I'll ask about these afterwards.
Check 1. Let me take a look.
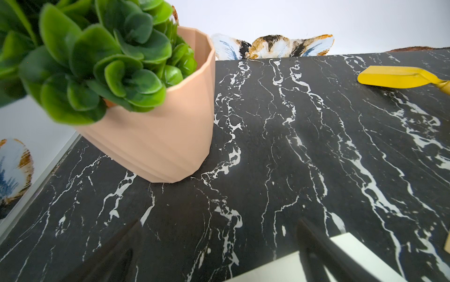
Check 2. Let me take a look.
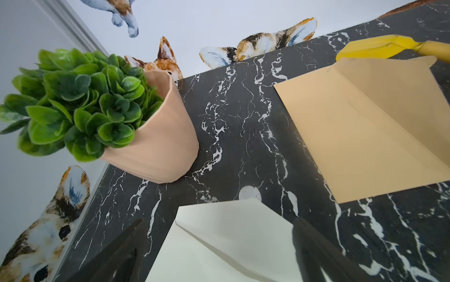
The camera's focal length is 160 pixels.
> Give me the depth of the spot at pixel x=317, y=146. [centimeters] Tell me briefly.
It's 21.4 cm away.
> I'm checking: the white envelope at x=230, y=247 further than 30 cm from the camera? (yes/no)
No
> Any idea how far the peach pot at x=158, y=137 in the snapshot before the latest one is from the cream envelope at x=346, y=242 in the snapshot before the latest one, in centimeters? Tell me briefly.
18.3 cm or so.
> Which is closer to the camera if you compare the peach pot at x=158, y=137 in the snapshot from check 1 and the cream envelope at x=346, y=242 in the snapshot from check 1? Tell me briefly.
Closer: the peach pot
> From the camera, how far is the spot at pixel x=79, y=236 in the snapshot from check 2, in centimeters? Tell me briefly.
25.6 cm from the camera.
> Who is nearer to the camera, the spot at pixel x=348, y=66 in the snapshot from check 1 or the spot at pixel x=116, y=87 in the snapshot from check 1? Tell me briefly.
The nearer one is the spot at pixel x=116, y=87 in the snapshot from check 1.
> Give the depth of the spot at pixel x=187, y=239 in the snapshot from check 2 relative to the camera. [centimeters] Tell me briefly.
About 19.8 cm from the camera.
